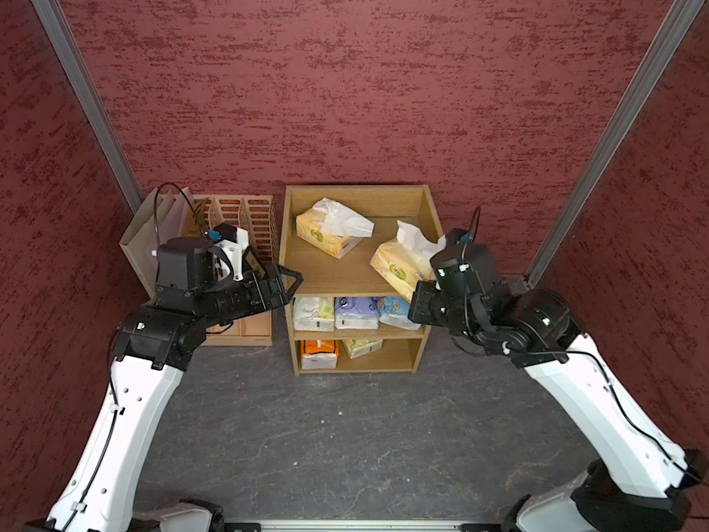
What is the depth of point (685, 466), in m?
0.401
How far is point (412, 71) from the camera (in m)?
0.802
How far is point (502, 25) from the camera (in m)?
0.739
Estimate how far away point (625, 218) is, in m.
0.883
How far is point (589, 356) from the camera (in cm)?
40.8
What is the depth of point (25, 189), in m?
0.686
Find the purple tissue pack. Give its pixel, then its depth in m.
(350, 313), 0.854 m
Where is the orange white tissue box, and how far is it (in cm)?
(317, 355), 94.5 cm
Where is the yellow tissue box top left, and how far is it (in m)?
(328, 227), 0.801 m
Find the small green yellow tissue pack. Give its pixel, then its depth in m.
(355, 347), 0.981 m
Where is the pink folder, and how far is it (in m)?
(171, 207), 0.964 m
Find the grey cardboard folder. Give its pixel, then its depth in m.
(160, 223), 0.924 m
